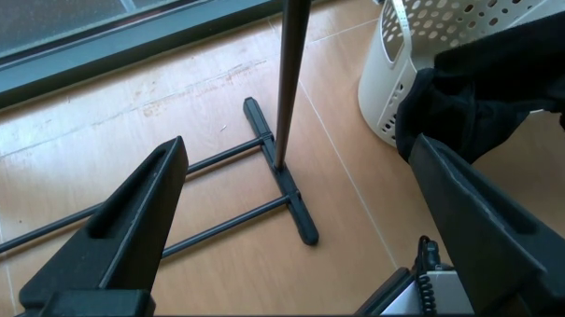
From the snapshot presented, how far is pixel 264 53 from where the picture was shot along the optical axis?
881 millimetres

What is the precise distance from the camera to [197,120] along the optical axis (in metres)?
0.812

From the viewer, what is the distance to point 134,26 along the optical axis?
2.743 feet

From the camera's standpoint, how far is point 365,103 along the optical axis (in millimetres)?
750

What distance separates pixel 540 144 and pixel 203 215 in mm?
909

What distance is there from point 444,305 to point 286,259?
1.126ft

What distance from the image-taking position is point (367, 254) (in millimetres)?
707

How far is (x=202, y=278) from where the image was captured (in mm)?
680

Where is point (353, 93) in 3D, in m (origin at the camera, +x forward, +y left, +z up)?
(0.849, -0.197, 0.181)

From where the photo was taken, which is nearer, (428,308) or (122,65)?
(428,308)

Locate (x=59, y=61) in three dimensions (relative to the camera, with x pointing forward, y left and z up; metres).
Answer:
(0.788, 0.589, 0.258)

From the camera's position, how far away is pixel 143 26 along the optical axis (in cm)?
84.4

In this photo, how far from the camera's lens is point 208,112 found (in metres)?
0.823

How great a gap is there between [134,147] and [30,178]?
25.9 centimetres

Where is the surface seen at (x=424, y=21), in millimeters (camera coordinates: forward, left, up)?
(773, -360, 348)

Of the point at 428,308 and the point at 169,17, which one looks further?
the point at 169,17

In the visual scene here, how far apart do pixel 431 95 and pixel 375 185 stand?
337 mm

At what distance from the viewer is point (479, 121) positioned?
0.471m

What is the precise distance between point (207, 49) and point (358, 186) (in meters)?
0.574

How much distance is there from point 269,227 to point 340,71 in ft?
1.595
